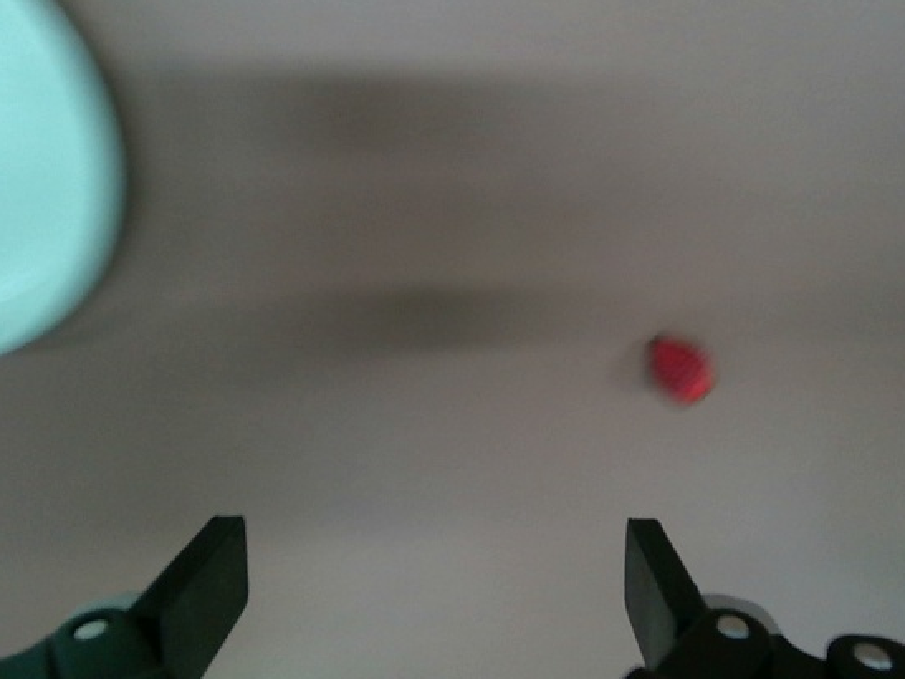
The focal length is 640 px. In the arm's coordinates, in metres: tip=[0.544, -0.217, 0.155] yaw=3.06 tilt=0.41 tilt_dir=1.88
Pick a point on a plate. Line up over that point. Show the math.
Plate: at (17, 199)
Spot straight below the gripper: (398, 268)
Error right in the image ≈ -0.150 m
Error up in the image ≈ 0.049 m
Image right, in the arm's axes = (cos(yaw), sin(yaw)) = (cos(3.06), sin(3.06)) = (-0.997, 0.082)
Image up, in the arm's axes = (-sin(yaw), cos(yaw)) = (-0.082, -0.997)
Move = error right × image right + error up × image up = -0.150 × (-0.997, 0.082) + 0.049 × (-0.082, -0.997) = (0.146, -0.061) m
Goal = tip + move = (0.544, -0.217) + (0.146, -0.061) = (0.690, -0.278) m
Length of the move = √(0.146² + (-0.061)²) = 0.158 m
Lined up before moving (within 0.02 m)? 0.158 ≥ 0.02, so no
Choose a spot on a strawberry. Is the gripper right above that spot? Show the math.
Strawberry: at (680, 370)
Spot straight below the gripper: (398, 268)
Error right in the image ≈ 0.143 m
Error up in the image ≈ -0.065 m
Image right, in the arm's axes = (cos(yaw), sin(yaw)) = (cos(3.06), sin(3.06)) = (-0.997, 0.082)
Image up, in the arm's axes = (-sin(yaw), cos(yaw)) = (-0.082, -0.997)
Move = error right × image right + error up × image up = 0.143 × (-0.997, 0.082) + (-0.065) × (-0.082, -0.997) = (-0.137, 0.077) m
Goal = tip + move = (0.544, -0.217) + (-0.137, 0.077) = (0.407, -0.140) m
Length of the move = √((-0.137)² + 0.077²) = 0.157 m
Lined up (within 0.02 m)? 0.157 ≥ 0.02, so no
